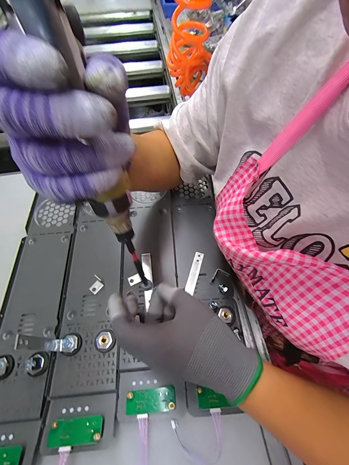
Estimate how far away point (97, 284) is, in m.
0.349
